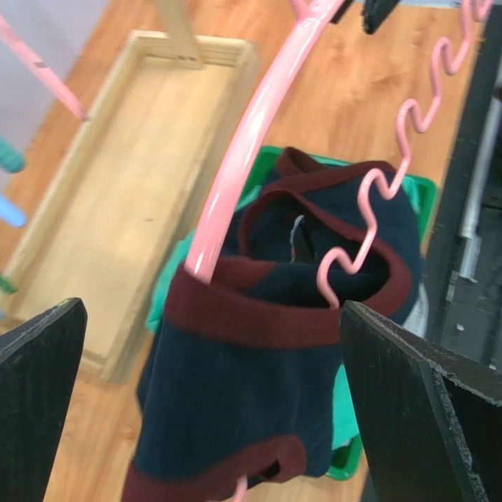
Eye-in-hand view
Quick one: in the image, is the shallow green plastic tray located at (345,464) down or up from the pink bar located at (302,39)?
Down.

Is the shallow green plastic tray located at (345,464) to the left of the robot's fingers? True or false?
False.

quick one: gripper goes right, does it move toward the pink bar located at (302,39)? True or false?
True.

